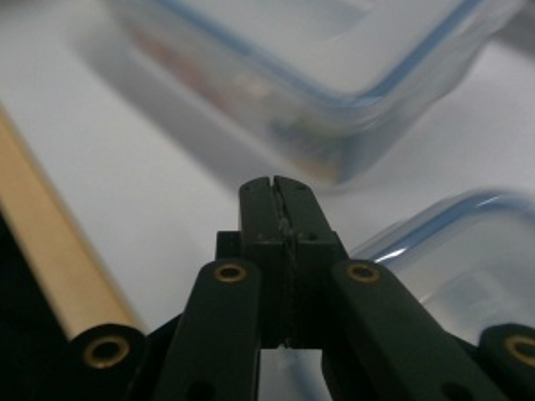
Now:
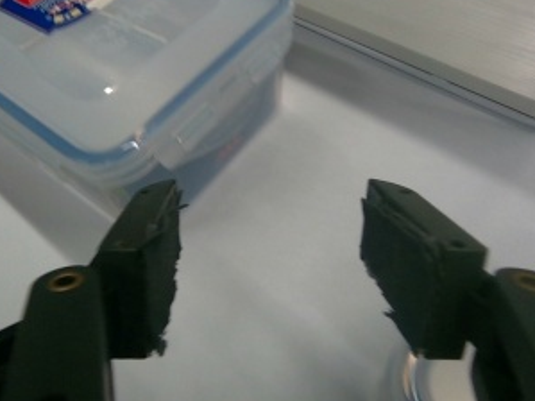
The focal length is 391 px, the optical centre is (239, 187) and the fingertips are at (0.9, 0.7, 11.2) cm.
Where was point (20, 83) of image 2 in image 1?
[242, 19]
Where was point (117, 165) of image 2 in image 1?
[360, 112]
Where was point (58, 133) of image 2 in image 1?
[293, 73]
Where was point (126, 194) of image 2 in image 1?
[355, 145]
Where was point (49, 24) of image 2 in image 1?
out of view
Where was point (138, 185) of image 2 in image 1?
[369, 136]
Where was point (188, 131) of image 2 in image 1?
[428, 80]
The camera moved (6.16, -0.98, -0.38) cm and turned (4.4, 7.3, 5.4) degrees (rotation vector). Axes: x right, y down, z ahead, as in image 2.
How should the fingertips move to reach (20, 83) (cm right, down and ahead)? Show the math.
Match in image 1: (242, 19)
Lens distortion: small
With the camera's turn undone = (242, 19) rotated by (-4.4, -7.3, -5.4) degrees = (178, 55)
Parallax in x = 178 - 20 = 158 px
Pixels from centre = 178 - 239 = -61 px
Depth = (focal length × move right - pixels from centre × move ahead) / parallax = (391 × 6.16 - (-61) × (-0.38)) / 158 = (2408.56 - 23.18) / 158 = 2385.38 / 158 = 15.1 cm
Right of the camera = (x - centre x) × depth / focal length = (20 - 239) × 15.1 / 391 = -8.5 cm
Down from the camera = (y - centre y) × depth / focal length = (83 - 187) × 15.1 / 391 = -4.0 cm
Offset = (right, down, depth) - fingertips = (-8.5, -4.0, 15.1) - (0.9, 0.7, 11.2) = (-9.4, -4.7, 3.9) cm
Is that point where the fingertips would close? no
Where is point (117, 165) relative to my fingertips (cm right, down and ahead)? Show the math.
Match in image 1: (360, 112)
Lens distortion: small
With the camera's turn undone = (360, 112) rotated by (-4.4, -7.3, -5.4) degrees = (300, 136)
Parallax in x = 300 - 117 = 183 px
Pixels from centre = 300 - 239 = 61 px
Depth = (focal length × move right - pixels from centre × move ahead) / parallax = (391 × 6.16 - 61 × (-0.38)) / 183 = (2408.56 - (-23.18)) / 183 = 2431.74 / 183 = 13.3 cm
Right of the camera = (x - centre x) × depth / focal length = (117 - 239) × 13.3 / 391 = -4.1 cm
Down from the camera = (y - centre y) × depth / focal length = (165 - 187) × 13.3 / 391 = -0.7 cm
Offset = (right, down, depth) - fingertips = (-4.1, -0.7, 13.3) - (0.9, 0.7, 11.2) = (-5.0, -1.4, 2.1) cm
Is that point where the fingertips would close? no
